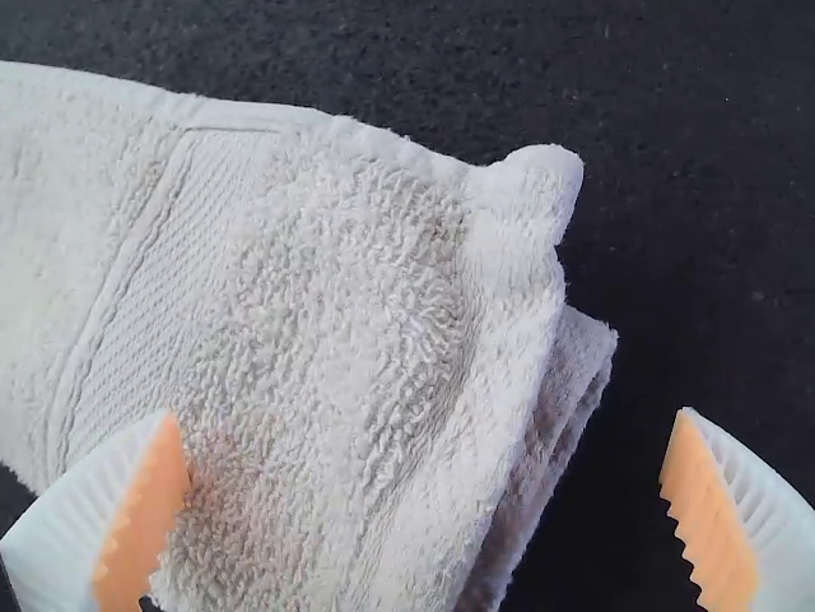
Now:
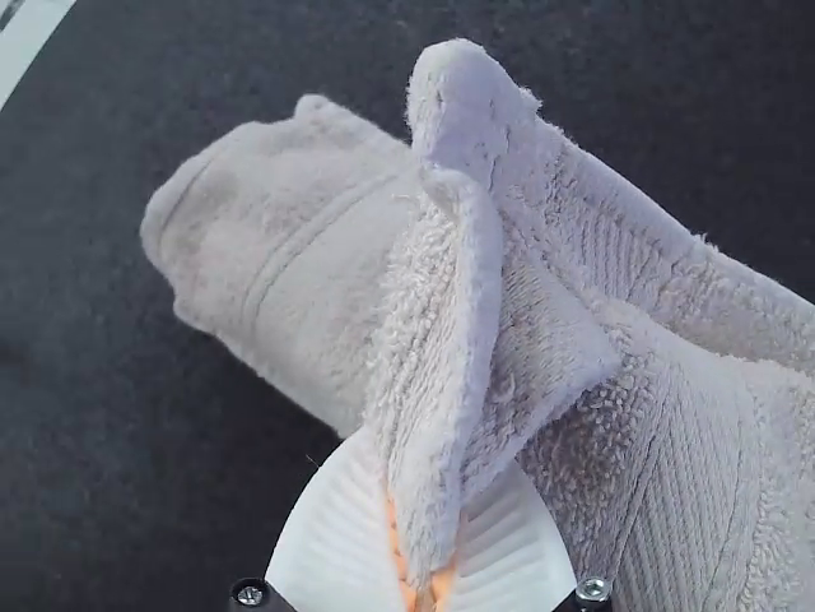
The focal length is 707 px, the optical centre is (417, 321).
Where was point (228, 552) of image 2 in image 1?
out of view
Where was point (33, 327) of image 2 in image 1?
out of view
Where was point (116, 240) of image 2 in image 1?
out of view
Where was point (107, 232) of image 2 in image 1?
out of view
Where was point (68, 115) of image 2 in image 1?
out of view
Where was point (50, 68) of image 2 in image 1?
out of view
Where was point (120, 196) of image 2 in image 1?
out of view
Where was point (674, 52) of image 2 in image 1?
out of view
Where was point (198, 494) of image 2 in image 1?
out of view
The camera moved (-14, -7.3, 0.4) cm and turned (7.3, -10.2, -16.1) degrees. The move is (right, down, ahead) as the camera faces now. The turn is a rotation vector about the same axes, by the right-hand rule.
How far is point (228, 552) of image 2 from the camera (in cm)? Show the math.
In image 1: out of view, so can't triangulate
Depth ≈ 23.0 cm
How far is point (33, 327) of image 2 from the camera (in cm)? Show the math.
In image 1: out of view, so can't triangulate
Depth ≈ 31.8 cm
